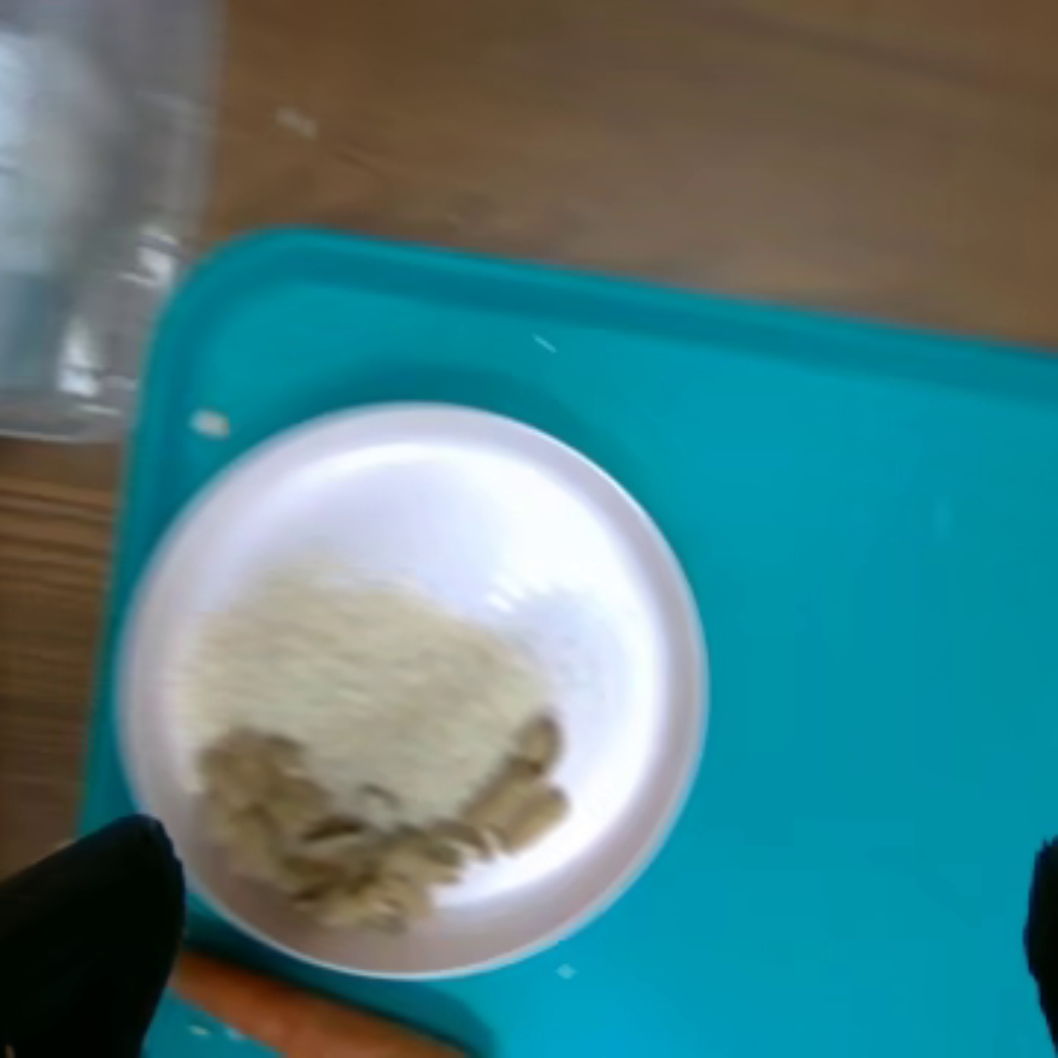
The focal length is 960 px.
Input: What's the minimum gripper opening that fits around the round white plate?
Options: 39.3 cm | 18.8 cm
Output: 18.8 cm
